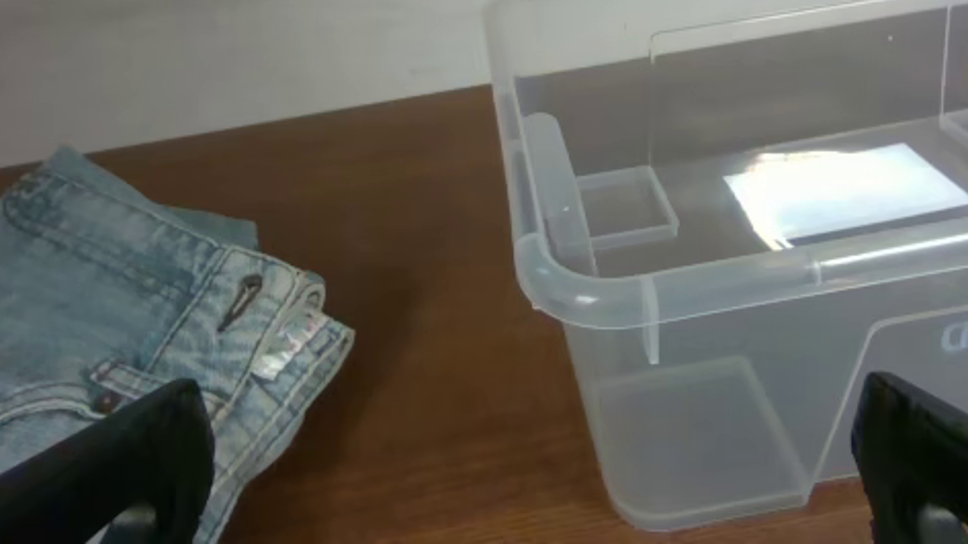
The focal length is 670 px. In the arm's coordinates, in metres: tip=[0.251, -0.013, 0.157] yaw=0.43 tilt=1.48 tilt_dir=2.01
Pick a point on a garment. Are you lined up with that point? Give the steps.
Garment: at (97, 295)
Going straight down, the gripper lands: below the image
Error right in the image ≈ -0.204 m
Error up in the image ≈ 0.156 m
Image right, in the arm's axes = (cos(yaw), sin(yaw)) = (cos(0.43), sin(0.43)) = (0.909, 0.417)
Image up, in the arm's axes = (-sin(yaw), cos(yaw)) = (-0.417, 0.909)
Move = error right × image right + error up × image up = -0.204 × (0.909, 0.417) + 0.156 × (-0.417, 0.909) = (-0.250, 0.057) m
New position = tip + move = (0.251, -0.013) + (-0.250, 0.057) = (0.001, 0.044) m
Distance to move = √((-0.250)² + 0.057²) = 0.256 m
Lined up (within 0.02 m)? 0.256 ≥ 0.02, so no
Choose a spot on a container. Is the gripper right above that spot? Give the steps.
Container: at (848, 133)
Going straight down, the gripper lands: below the image
Error right in the image ≈ 0.197 m
Error up in the image ≈ 0.344 m
Image right, in the arm's axes = (cos(yaw), sin(yaw)) = (cos(0.43), sin(0.43)) = (0.909, 0.417)
Image up, in the arm's axes = (-sin(yaw), cos(yaw)) = (-0.417, 0.909)
Move = error right × image right + error up × image up = 0.197 × (0.909, 0.417) + 0.344 × (-0.417, 0.909) = (0.036, 0.395) m
New position = tip + move = (0.251, -0.013) + (0.036, 0.395) = (0.287, 0.382) m
Distance to move = √(0.036² + 0.395²) = 0.397 m
Lined up (within 0.02 m)? 0.397 ≥ 0.02, so no
